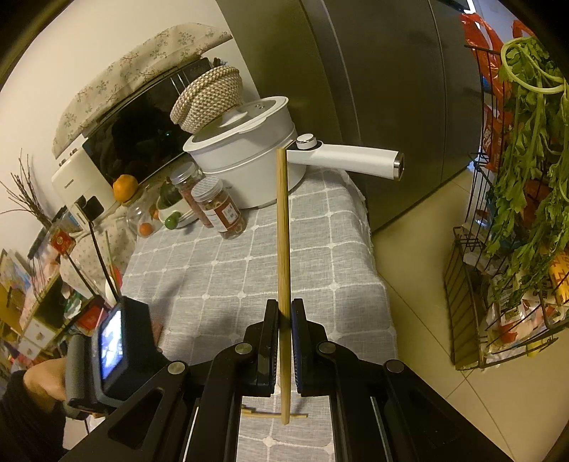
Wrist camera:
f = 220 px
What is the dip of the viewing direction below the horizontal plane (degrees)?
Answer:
43°
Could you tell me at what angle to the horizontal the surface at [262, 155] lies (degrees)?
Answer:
89°
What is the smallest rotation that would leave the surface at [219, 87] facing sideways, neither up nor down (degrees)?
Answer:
11°
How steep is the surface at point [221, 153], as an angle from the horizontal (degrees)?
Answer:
87°
